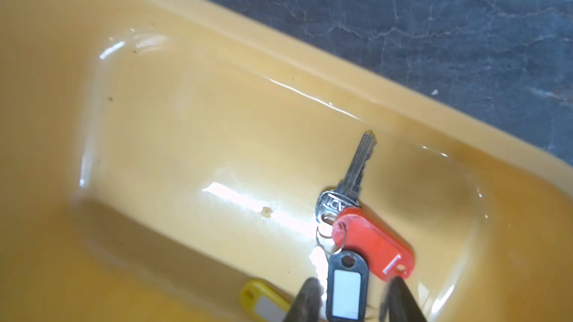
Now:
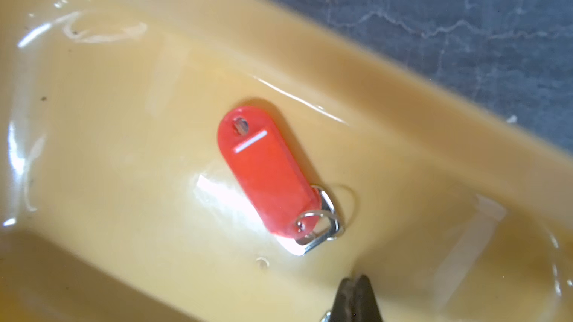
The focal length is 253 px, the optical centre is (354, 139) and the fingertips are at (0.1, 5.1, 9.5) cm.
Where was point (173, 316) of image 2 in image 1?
[200, 261]
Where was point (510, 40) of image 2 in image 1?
[427, 38]
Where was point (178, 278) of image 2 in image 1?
[204, 230]
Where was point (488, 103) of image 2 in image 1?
[417, 82]
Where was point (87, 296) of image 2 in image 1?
[136, 250]
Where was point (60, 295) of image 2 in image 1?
[115, 250]
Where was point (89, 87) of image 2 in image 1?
[143, 91]
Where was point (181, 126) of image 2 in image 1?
[208, 114]
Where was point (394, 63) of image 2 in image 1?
[352, 58]
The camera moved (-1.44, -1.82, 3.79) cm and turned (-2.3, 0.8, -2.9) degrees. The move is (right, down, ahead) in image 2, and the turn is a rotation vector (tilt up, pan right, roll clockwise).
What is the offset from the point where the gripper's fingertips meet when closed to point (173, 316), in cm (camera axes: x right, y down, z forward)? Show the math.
In image 1: (200, 261)
Lens distortion: small
With the camera's turn undone = (200, 261) rotated by (2.3, -0.8, 2.9) degrees = (192, 242)
Disparity in y = 242 - 316 = -74 px
Pixels from centre = 242 - 139 = 103 px
Depth = (focal length * move down - pixels from centre * move ahead) / disparity = (253 * (-1.82) - 103 * 3.79) / (-74) = (-460.46 - 390.37) / (-74) = -850.83 / (-74) = 11.5 cm
Right of the camera: about -8.3 cm
Down from the camera: about 7.5 cm
Offset = (right, down, depth) - fingertips = (-8.3, 7.5, 11.5) - (0.1, 5.1, 9.5) = (-8.4, 2.4, 2.0) cm
Would the fingertips close on that exact spot? no
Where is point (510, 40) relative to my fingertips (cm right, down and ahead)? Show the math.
In image 1: (427, 38)
Lens distortion: small
With the camera's turn undone = (427, 38) rotated by (2.3, -0.8, 2.9) degrees = (430, 30)
Disparity in x = 430 - 510 = -80 px
Pixels from centre = 430 - 354 = 76 px
Depth = (focal length * move right - pixels from centre * move ahead) / disparity = (253 * (-1.44) - 76 * 3.79) / (-80) = (-364.32 - 288.04) / (-80) = -652.36 / (-80) = 8.2 cm
Right of the camera: about 5.0 cm
Down from the camera: about -3.0 cm
Offset = (right, down, depth) - fingertips = (5.0, -3.0, 8.2) - (0.1, 5.1, 9.5) = (4.9, -8.1, -1.3) cm
Would the fingertips close on that exact spot? no
